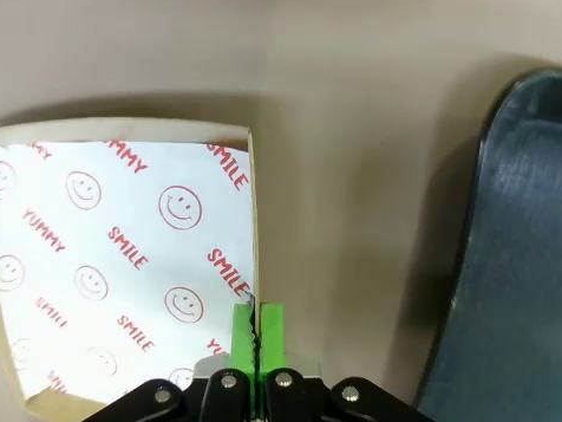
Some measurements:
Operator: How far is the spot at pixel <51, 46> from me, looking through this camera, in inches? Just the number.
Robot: 5.6
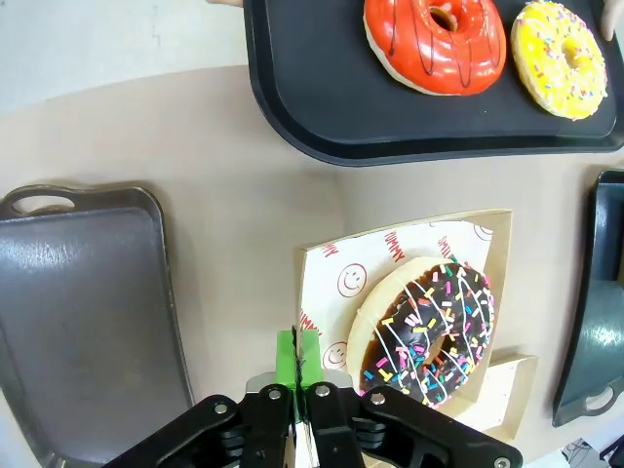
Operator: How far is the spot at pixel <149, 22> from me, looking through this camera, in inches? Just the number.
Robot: 11.0
